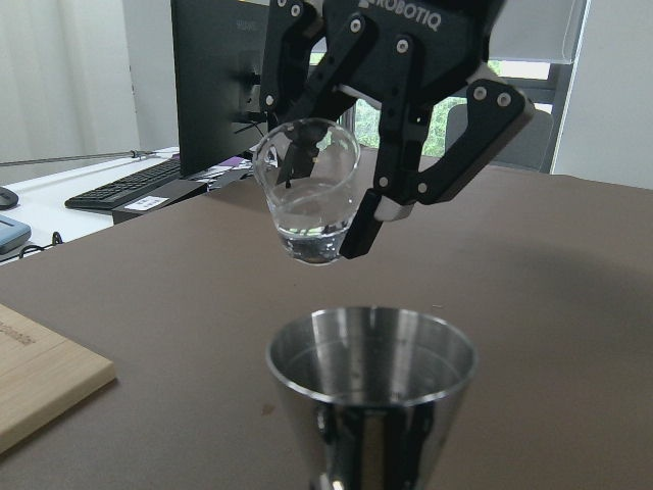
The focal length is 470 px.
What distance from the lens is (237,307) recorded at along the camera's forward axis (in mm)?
535

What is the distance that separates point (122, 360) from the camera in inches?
17.47

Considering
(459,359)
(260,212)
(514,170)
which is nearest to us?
(459,359)

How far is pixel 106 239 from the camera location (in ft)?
2.289

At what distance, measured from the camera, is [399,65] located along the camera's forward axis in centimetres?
20.3

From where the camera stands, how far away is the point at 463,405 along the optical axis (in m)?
0.402

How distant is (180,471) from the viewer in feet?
1.096

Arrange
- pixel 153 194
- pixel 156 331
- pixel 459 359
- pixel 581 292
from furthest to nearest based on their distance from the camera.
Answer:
pixel 153 194
pixel 581 292
pixel 156 331
pixel 459 359

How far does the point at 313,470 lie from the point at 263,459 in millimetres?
222

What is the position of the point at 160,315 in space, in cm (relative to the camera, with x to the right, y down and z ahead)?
(-18.0, 7.4, 51.5)

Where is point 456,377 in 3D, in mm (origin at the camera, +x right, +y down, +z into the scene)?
(43, 43, 158)

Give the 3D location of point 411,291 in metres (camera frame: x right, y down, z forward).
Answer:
(0.104, 0.054, 0.582)

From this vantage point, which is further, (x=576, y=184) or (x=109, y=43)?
(x=109, y=43)

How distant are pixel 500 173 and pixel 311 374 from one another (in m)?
1.060

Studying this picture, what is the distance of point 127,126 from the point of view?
2255mm

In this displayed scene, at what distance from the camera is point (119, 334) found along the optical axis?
48.1cm

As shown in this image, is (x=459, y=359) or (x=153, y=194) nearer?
(x=459, y=359)

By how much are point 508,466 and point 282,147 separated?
28.6 centimetres

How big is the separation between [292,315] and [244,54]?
2.411ft

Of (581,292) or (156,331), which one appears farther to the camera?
(581,292)

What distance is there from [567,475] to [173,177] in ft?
3.789

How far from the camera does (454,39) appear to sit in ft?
0.631

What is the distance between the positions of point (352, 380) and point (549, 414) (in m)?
0.295
